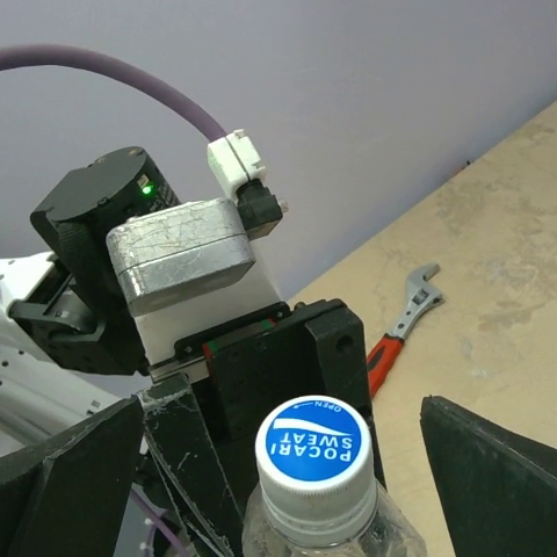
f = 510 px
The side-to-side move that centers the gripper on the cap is 7 mm to the right.
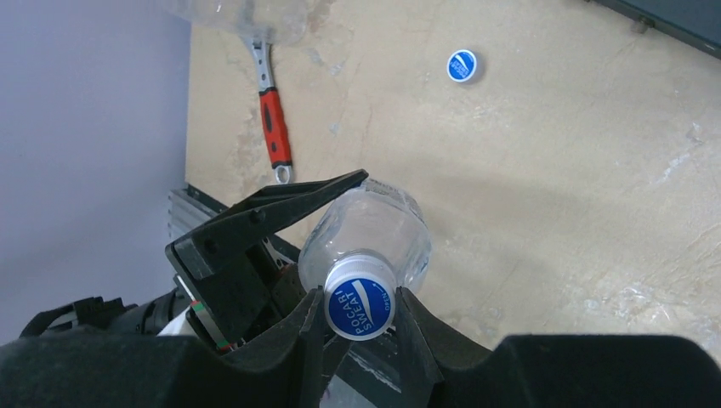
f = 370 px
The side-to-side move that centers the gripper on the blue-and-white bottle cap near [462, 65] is 93 mm to the right.
